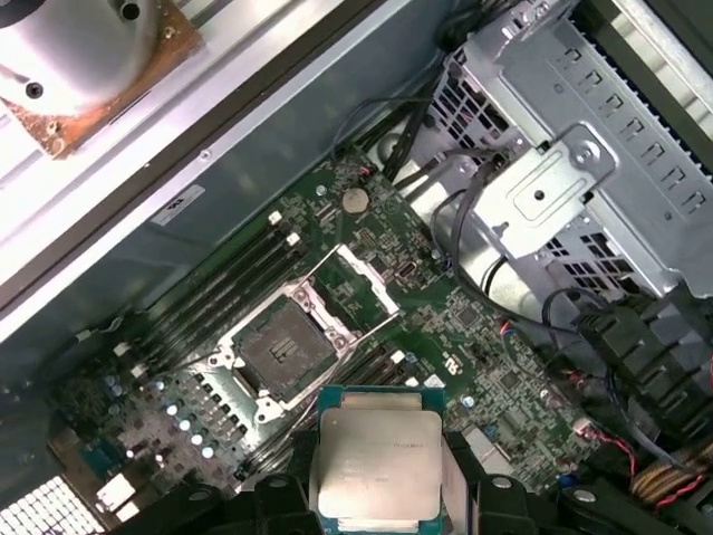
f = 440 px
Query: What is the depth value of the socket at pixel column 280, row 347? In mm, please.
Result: About 333 millimetres.
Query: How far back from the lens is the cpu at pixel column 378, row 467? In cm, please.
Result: About 15.1 centimetres.
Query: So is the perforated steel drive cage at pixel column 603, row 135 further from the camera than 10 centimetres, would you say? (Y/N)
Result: Y.
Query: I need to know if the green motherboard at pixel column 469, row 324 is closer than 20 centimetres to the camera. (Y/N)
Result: N.
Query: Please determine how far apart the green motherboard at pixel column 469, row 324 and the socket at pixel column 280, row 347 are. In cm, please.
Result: About 14.4 centimetres.
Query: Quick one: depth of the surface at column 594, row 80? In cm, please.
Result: About 26.5 centimetres.
